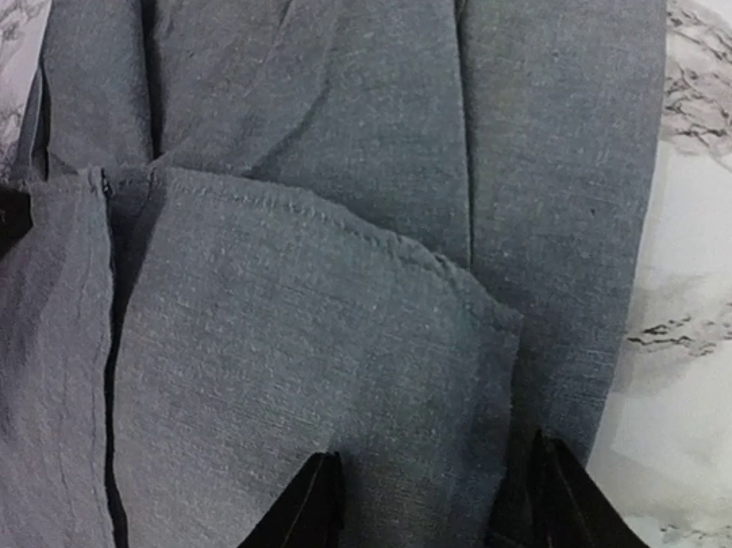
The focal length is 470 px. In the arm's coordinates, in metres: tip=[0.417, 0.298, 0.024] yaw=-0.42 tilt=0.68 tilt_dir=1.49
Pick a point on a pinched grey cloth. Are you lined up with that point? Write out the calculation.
Pinched grey cloth: at (334, 168)
Spot straight below the gripper: (426, 475)
Gap right in the image ≈ -0.022 m
Gap up in the image ≈ 0.072 m
Image right, in the arm's axes = (cos(yaw), sin(yaw)) = (cos(-0.42), sin(-0.42)) = (0.913, -0.408)
Image up, in the arm's axes = (-sin(yaw), cos(yaw)) = (0.408, 0.913)
Move = gap right × image right + gap up × image up = -0.022 × (0.913, -0.408) + 0.072 × (0.408, 0.913) = (0.009, 0.075) m
Goal = tip + move = (0.417, 0.298) + (0.009, 0.075) = (0.426, 0.373) m
Distance to move = √(0.009² + 0.075²) = 0.076 m
Lined up (within 0.02 m)? 0.076 ≥ 0.02, so no
